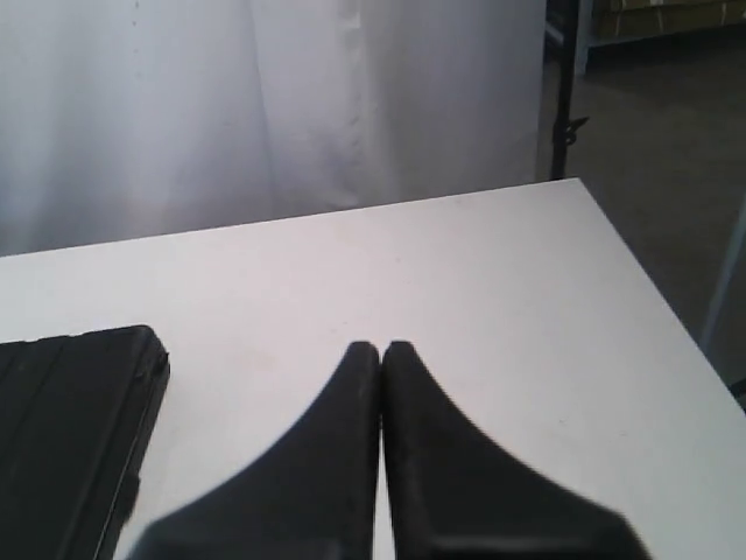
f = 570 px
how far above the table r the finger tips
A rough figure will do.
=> 27 cm
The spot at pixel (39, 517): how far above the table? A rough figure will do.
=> 6 cm
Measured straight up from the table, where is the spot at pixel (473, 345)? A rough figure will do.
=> 0 cm
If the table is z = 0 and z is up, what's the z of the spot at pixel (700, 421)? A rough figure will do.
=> 0 cm
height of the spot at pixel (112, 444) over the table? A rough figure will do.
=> 5 cm
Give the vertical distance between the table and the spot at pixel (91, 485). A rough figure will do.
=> 5 cm
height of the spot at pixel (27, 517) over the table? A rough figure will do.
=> 6 cm
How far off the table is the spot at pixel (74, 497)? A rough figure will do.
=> 6 cm
